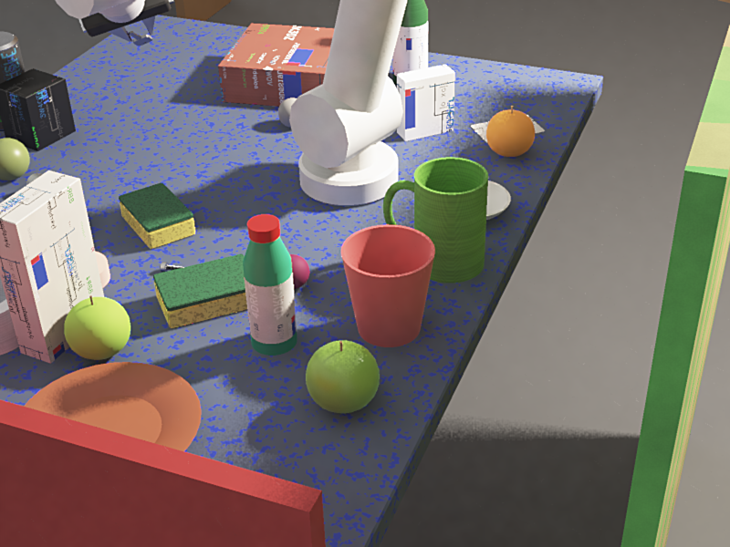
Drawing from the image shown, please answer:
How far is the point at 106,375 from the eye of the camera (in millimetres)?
1040

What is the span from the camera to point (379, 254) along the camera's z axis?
3.613ft

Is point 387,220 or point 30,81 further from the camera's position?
point 30,81

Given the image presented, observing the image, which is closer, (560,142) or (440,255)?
(440,255)

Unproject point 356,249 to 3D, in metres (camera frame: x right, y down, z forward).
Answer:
(-0.009, -0.024, 1.083)

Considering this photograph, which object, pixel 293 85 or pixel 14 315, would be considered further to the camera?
pixel 293 85

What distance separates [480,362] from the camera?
2.10 meters

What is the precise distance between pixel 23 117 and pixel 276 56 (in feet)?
1.18

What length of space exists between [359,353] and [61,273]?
0.31 m

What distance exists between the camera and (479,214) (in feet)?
3.72

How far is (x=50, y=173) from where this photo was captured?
3.451 feet

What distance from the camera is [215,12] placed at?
3.61 m

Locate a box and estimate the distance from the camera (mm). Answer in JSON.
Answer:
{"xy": [46, 261], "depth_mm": 1030}

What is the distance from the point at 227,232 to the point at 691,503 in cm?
98.1

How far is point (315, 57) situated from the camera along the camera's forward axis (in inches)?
60.05

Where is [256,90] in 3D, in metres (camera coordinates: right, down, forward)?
(-0.153, -0.258, 1.521)

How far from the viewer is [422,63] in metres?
1.55

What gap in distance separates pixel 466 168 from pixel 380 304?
0.699 feet
